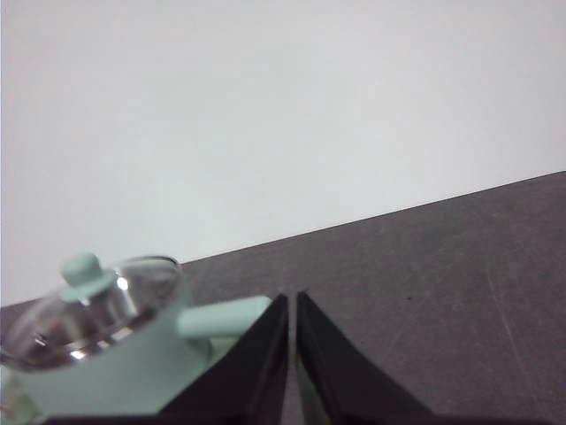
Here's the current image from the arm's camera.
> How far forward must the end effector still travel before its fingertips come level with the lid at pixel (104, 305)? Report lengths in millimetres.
Something like 192 millimetres.
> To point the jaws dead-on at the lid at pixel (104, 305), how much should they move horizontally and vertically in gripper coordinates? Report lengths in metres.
It's 0.162 metres to the left and 0.130 metres down.
